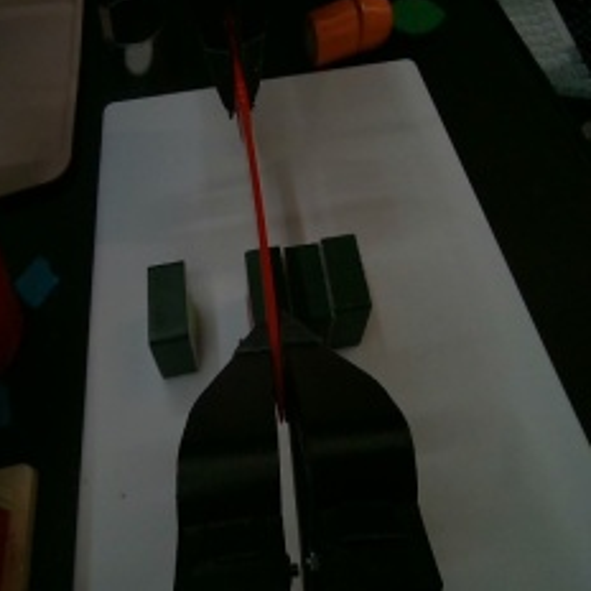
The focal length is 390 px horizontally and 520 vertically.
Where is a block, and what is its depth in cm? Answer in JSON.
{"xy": [171, 319], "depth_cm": 20.4}
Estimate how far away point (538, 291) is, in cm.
24.4
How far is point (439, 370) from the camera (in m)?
0.22
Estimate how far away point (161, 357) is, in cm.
20.9
